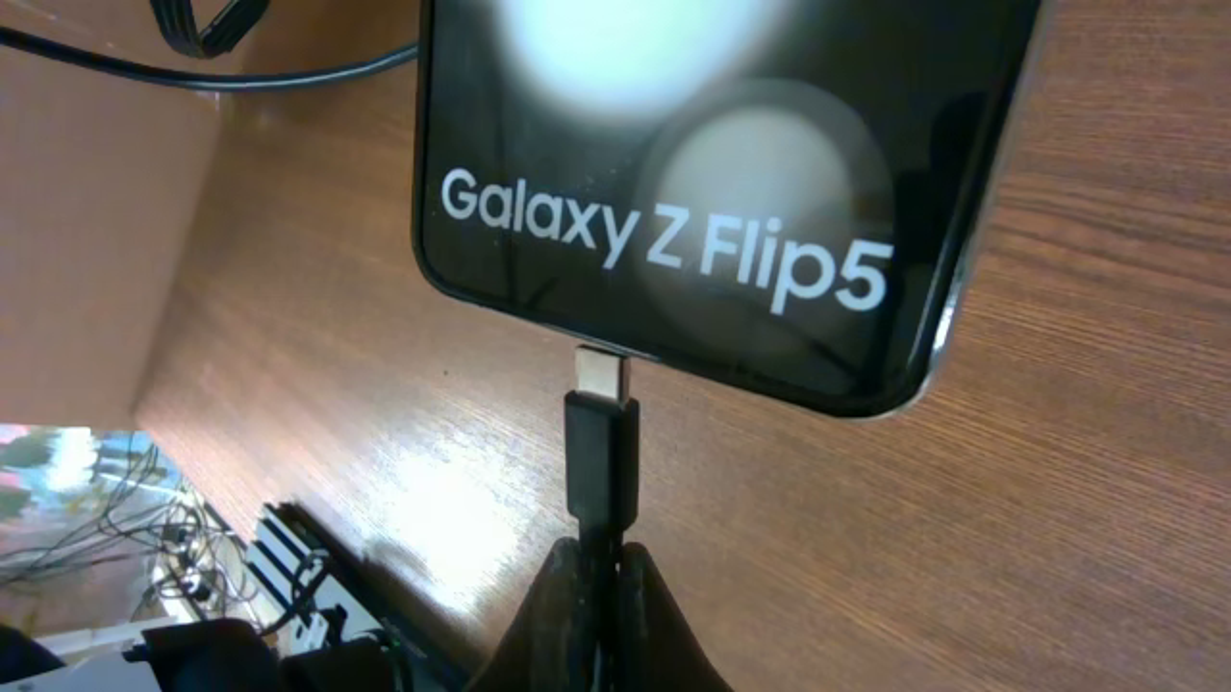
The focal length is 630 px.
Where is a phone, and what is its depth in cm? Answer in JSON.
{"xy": [706, 162], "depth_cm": 6.7}
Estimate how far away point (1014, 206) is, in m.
0.270
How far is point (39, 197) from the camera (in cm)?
62.1
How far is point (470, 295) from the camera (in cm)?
8.4
